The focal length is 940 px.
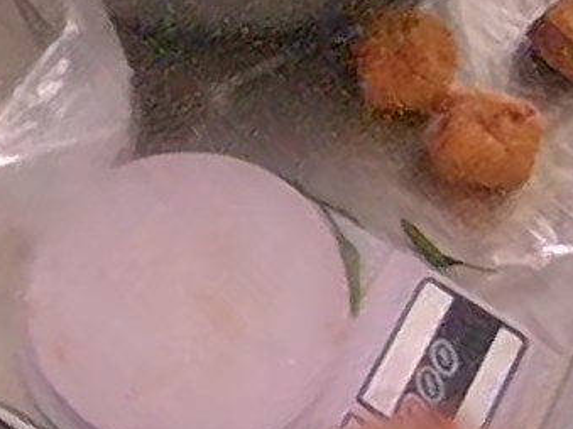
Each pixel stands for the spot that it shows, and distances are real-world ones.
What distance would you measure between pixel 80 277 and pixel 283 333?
9.1cm

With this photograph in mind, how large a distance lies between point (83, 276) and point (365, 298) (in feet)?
0.411

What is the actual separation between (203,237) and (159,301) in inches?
1.37

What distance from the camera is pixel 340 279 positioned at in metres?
0.421

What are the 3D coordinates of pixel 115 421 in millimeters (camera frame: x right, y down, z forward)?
(-71, 86, 383)

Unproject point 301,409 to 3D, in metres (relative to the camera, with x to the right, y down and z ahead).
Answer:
(0.006, 0.083, 0.396)

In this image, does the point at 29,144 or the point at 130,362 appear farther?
the point at 130,362

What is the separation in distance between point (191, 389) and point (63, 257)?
78 mm

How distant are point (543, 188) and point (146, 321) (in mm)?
207

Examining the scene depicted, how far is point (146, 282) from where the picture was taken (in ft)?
1.309

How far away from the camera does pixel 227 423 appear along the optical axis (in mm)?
391

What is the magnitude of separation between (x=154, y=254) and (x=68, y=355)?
0.185 ft

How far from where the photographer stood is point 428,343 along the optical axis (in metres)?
0.422

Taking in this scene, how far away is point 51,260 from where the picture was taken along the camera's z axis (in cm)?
39.3

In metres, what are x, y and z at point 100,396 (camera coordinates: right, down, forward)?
(-0.078, 0.076, 0.385)

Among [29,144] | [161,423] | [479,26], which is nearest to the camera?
[29,144]

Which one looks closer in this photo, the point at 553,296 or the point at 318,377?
the point at 318,377

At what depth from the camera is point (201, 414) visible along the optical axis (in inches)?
15.37

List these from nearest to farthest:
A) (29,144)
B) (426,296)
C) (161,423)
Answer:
(29,144) → (161,423) → (426,296)

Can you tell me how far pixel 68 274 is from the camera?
394 millimetres

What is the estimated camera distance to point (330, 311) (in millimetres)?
415

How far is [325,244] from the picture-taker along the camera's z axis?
42.4 centimetres

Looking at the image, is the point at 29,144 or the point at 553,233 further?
the point at 553,233
